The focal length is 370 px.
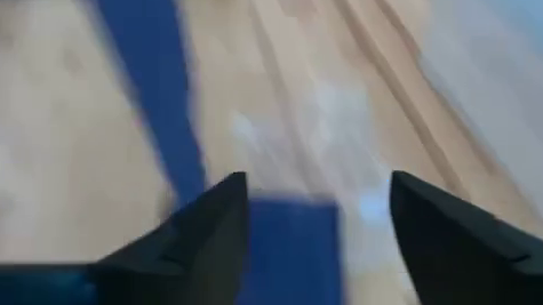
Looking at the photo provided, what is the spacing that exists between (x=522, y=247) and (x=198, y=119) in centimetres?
35.4

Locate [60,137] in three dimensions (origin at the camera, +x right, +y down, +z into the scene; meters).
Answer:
(-0.222, -0.016, 0.399)

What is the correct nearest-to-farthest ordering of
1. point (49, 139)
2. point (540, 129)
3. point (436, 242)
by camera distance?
point (436, 242), point (540, 129), point (49, 139)

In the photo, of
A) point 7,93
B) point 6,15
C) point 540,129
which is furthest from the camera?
point 6,15

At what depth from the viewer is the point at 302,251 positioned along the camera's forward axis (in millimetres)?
294

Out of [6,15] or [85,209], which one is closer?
[85,209]

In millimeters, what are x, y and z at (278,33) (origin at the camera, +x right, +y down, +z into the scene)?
(9, -146, 448)

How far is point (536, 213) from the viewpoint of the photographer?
0.295 meters

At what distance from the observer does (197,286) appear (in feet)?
0.206

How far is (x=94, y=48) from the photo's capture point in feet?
1.551

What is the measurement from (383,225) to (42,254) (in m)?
0.288

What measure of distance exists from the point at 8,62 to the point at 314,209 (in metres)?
0.436

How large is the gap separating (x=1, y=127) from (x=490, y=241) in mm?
488

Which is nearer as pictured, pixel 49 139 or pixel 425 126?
pixel 425 126

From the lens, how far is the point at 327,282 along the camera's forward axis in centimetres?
28.2

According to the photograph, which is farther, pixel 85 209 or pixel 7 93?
pixel 7 93

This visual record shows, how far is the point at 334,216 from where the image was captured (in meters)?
0.313

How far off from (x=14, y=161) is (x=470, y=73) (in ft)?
1.581

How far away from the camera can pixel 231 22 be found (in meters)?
0.469

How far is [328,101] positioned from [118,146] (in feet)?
0.721

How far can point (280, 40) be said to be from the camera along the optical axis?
1.444ft

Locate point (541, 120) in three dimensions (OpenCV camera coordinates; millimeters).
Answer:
(258, -30, 340)

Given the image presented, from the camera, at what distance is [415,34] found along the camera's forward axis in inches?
16.51
